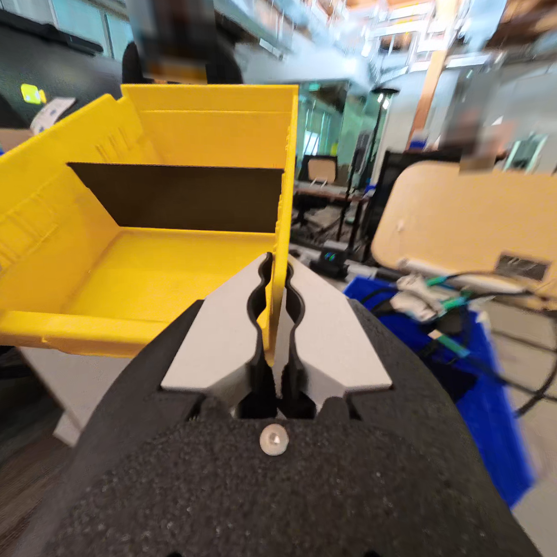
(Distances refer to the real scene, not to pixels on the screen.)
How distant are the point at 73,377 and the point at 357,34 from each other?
5.809 metres

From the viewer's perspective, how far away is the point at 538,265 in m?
0.414

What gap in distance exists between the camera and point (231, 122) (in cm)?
29.1

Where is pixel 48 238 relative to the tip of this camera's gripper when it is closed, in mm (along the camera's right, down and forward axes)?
(-191, -18, 43)

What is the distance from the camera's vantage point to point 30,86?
7.838ft

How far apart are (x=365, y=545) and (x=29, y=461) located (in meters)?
1.278

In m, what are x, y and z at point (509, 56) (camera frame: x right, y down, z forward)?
(3.820, -3.667, 3.858)

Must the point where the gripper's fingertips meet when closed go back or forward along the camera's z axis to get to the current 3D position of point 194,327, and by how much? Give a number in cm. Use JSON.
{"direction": "back", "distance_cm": 7.0}

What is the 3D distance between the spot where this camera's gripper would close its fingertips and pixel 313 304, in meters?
0.067

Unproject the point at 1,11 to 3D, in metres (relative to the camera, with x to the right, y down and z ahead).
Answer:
(-2.459, -2.371, 2.075)

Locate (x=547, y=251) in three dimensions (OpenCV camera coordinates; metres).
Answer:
(0.473, -0.047, 0.411)

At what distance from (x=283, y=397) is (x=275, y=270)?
278mm

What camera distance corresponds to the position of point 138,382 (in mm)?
65

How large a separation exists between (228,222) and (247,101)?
15.2 cm

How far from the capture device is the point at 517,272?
0.424 meters

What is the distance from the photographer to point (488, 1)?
8.244ft

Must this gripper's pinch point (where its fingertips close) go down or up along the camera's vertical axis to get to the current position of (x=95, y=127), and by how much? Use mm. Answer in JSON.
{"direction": "up", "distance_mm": 140}

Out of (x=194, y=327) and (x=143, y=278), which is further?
(x=143, y=278)

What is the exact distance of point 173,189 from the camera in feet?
0.731

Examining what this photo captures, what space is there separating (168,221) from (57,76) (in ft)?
12.595

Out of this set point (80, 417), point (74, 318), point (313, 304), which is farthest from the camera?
point (80, 417)

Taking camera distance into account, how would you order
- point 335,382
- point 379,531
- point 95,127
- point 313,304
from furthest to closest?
point 95,127
point 313,304
point 335,382
point 379,531

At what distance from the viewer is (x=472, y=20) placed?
285.5cm

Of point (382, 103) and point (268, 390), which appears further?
point (382, 103)

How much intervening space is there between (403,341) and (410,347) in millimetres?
15

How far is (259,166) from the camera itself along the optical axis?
12.88 inches

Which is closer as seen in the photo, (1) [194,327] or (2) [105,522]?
(2) [105,522]
